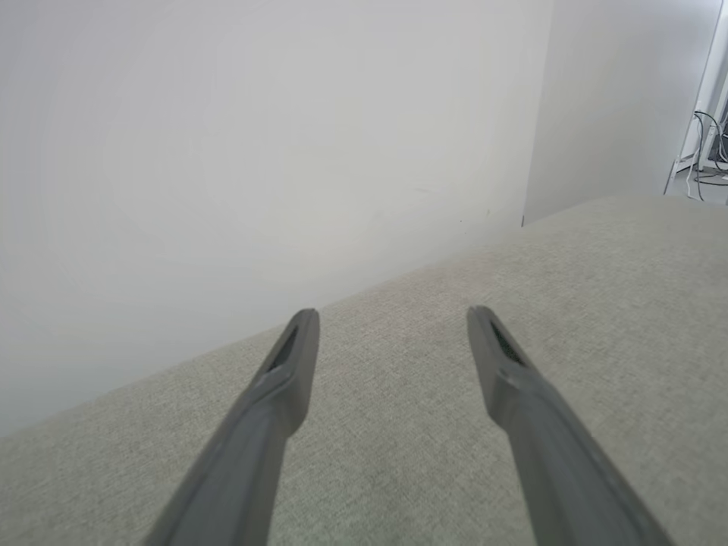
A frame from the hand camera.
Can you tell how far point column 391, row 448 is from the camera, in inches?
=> 7.2 inches or so.
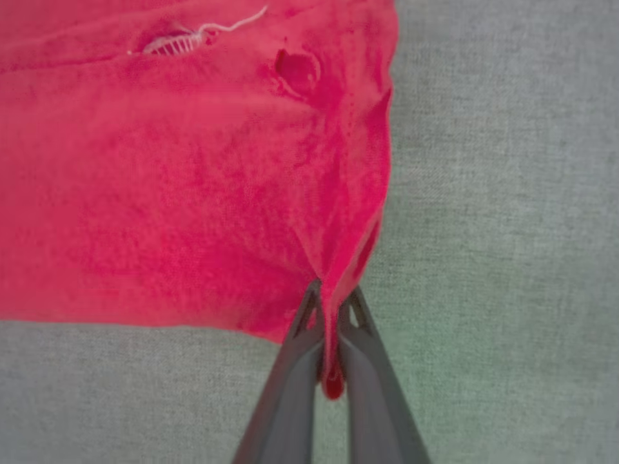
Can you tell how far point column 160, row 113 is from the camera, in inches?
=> 4.2 inches or so.
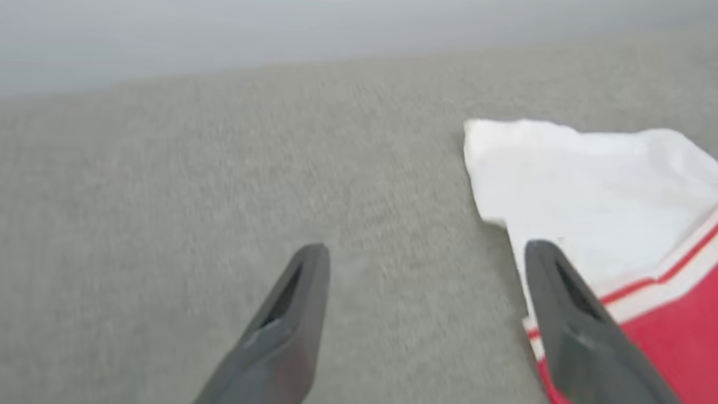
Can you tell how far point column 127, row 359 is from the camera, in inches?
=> 8.6 inches or so.
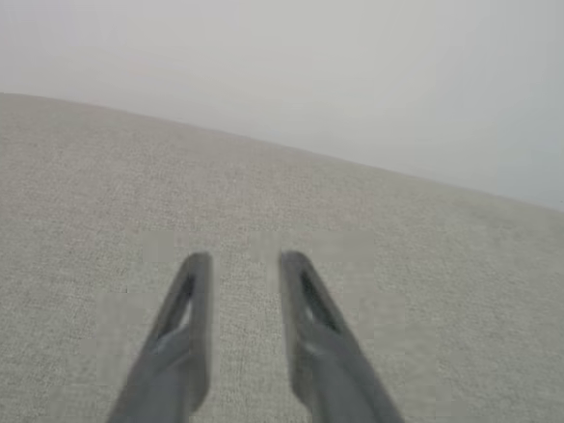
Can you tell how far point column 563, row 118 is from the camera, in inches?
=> 28.3 inches or so.
